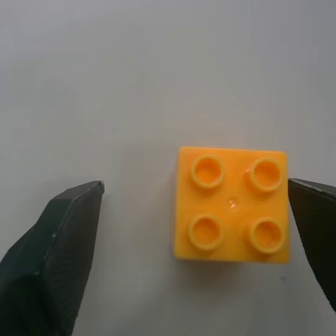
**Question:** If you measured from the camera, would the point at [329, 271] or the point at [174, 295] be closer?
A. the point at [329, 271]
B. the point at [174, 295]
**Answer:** A

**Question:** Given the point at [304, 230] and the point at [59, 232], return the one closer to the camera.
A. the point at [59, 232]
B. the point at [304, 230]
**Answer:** A

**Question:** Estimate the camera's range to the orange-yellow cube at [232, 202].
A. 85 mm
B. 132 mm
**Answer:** A

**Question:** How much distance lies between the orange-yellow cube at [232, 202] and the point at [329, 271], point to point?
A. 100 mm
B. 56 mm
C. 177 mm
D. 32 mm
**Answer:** D

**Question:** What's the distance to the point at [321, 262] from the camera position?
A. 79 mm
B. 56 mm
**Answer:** A

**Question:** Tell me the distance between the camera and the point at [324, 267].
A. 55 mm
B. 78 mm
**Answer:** B

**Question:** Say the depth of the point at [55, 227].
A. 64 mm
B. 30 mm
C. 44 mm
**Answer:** A

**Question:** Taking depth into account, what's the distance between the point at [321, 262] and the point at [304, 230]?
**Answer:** 12 mm.

